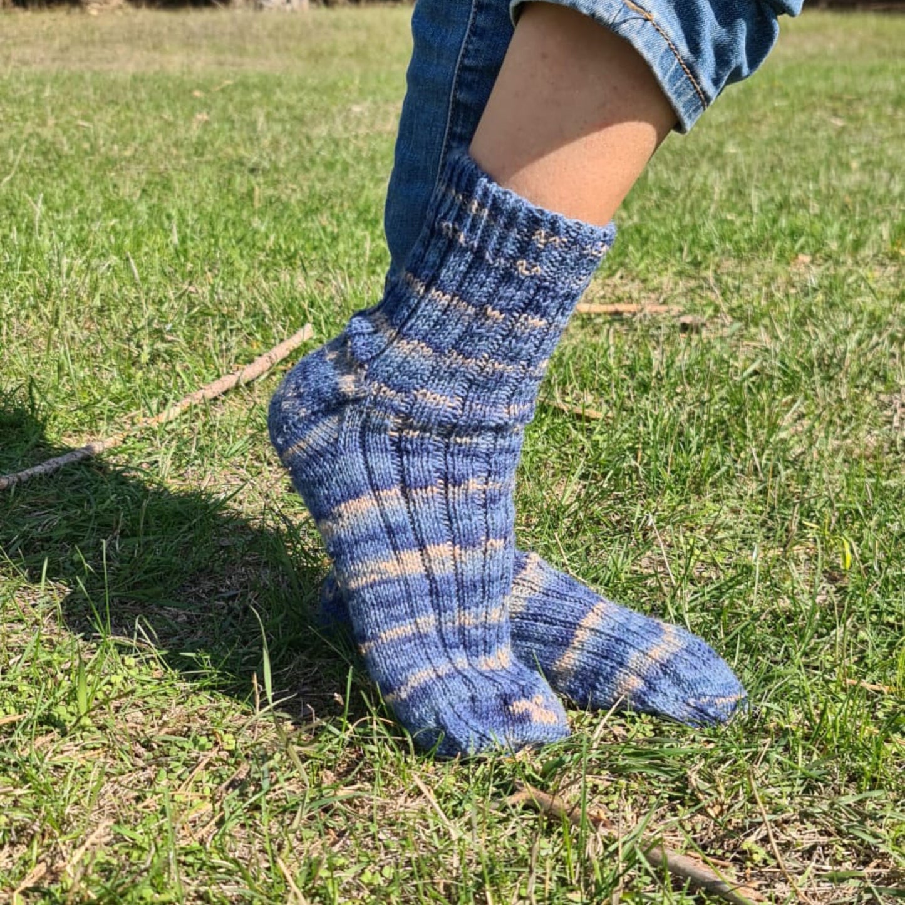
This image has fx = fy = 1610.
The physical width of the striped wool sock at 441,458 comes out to 10.8 centimetres.
